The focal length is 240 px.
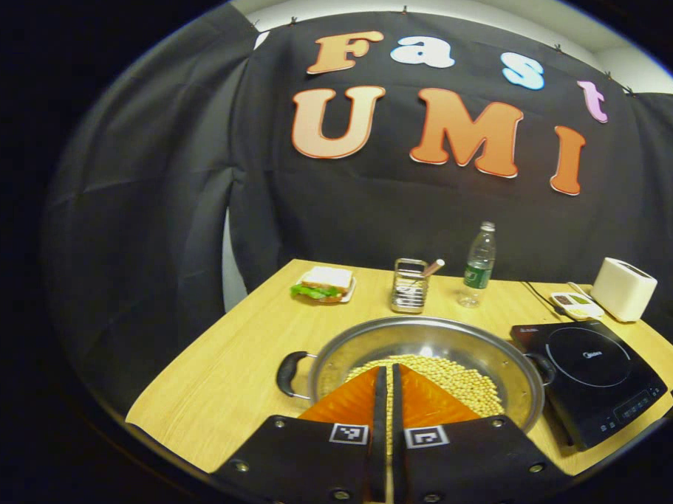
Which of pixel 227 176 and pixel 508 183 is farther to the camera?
pixel 227 176

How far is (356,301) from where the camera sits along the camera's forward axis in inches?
21.62

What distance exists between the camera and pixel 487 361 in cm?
25.6

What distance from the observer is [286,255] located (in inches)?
37.29

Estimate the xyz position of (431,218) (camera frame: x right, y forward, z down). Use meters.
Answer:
(0.300, 0.706, -0.123)

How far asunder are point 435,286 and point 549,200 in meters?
0.531

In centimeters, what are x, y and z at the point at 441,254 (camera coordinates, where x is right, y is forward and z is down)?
(34.8, 73.1, 0.9)

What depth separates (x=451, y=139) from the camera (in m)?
0.591

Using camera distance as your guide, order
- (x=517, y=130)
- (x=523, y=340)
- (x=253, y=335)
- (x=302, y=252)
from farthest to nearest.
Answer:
(x=302, y=252) > (x=517, y=130) > (x=253, y=335) > (x=523, y=340)

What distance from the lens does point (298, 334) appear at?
16.43 inches

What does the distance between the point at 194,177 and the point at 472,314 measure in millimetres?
887

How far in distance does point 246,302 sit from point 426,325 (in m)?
0.393

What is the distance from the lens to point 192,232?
2.100 ft

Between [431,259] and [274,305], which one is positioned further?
[431,259]

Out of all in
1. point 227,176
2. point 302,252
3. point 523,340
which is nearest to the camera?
point 523,340

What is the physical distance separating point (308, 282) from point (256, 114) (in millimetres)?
720

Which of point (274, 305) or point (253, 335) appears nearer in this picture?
point (253, 335)

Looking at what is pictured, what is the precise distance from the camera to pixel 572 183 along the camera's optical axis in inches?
18.32

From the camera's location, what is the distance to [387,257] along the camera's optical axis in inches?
31.94

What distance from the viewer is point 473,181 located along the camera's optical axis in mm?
612

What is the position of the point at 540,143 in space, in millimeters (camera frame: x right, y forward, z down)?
(627, 468, -413)

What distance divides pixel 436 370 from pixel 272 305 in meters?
0.374

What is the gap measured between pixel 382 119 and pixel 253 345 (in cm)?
77.7
